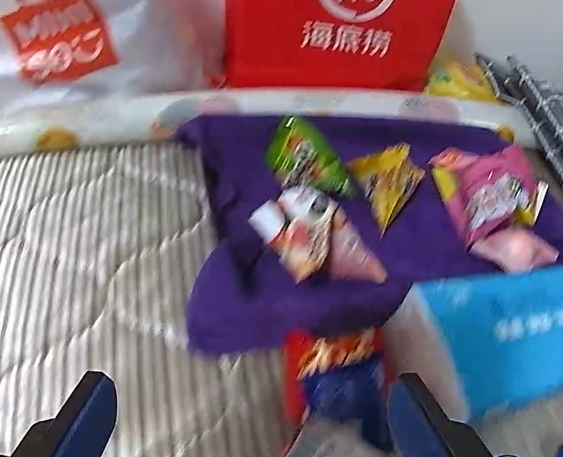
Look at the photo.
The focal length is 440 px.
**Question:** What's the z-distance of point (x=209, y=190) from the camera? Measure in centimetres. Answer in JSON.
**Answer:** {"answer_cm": 31.2}

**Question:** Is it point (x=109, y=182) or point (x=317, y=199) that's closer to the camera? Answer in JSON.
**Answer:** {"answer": "point (x=317, y=199)"}

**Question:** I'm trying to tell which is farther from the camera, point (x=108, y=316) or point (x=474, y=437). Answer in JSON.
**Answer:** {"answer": "point (x=108, y=316)"}

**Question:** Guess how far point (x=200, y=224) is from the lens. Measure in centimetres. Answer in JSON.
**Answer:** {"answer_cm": 33.1}

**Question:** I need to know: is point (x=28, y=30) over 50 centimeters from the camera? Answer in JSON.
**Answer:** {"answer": false}

